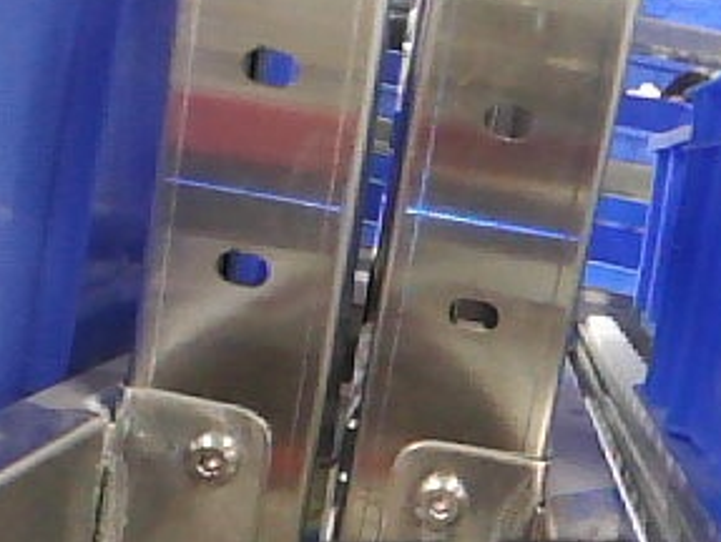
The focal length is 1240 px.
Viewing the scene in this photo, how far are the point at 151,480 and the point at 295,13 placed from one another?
4.76 inches

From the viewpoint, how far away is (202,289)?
1.004 feet

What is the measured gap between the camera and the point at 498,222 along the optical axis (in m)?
0.303

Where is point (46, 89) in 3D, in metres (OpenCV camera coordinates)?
(-0.076, -0.044, 0.314)

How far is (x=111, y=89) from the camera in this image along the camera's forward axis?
34.0 cm

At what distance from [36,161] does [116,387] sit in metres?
0.065

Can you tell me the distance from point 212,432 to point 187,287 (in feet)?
0.122

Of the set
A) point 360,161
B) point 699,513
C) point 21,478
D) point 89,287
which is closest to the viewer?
point 21,478

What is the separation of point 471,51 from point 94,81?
10.7cm

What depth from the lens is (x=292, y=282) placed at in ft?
0.996

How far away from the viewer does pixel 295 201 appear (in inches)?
11.76

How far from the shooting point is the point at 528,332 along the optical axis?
1.015 ft

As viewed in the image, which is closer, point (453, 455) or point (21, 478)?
point (21, 478)

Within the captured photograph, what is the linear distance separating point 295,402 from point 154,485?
42mm

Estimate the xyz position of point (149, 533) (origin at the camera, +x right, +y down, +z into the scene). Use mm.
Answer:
(-52, 66, 323)

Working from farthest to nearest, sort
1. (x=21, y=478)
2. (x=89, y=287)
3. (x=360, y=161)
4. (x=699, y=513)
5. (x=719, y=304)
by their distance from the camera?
(x=719, y=304)
(x=699, y=513)
(x=89, y=287)
(x=360, y=161)
(x=21, y=478)

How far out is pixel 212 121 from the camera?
0.295 metres

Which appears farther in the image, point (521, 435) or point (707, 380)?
point (707, 380)

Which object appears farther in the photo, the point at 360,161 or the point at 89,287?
the point at 89,287

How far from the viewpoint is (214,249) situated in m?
0.303

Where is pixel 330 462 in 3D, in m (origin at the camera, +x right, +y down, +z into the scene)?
(-0.007, 0.049, 0.321)

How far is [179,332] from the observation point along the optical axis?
12.18 inches

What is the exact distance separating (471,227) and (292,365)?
0.055 m
